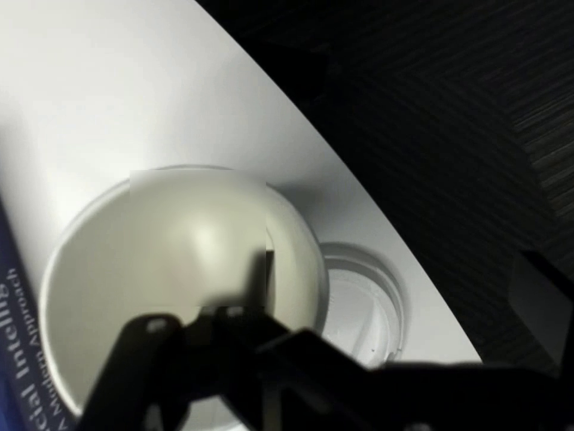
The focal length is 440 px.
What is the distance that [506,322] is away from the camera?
41.47 inches

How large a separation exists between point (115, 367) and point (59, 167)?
172 mm

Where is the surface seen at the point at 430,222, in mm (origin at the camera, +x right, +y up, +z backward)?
(342, -18, -1027)

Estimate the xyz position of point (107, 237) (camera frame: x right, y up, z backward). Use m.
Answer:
(-0.055, -0.007, -0.139)

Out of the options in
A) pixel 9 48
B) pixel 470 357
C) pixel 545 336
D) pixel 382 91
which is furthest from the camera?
pixel 382 91

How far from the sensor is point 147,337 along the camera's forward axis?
0.342 ft

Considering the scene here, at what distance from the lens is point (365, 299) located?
24.3cm

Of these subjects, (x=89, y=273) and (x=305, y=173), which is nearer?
(x=89, y=273)

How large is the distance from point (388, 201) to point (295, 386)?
37.97 inches

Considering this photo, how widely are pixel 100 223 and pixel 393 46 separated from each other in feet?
3.246

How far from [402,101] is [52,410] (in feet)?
3.074

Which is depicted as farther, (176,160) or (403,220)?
(403,220)

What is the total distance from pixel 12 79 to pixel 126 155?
0.067m

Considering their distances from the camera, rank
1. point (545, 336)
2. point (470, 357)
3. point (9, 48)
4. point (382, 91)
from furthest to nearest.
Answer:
point (382, 91) → point (470, 357) → point (9, 48) → point (545, 336)

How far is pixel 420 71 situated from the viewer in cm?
99.8

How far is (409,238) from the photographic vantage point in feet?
3.375

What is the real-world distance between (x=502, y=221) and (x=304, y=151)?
3.089 ft

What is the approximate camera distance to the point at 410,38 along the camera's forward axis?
994 millimetres

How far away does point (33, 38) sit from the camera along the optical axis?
232 millimetres

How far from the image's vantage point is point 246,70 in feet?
0.782

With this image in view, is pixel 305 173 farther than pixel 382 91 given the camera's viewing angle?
No

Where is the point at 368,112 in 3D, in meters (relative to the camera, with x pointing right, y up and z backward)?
(0.187, 0.236, -1.000)

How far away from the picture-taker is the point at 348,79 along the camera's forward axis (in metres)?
0.994
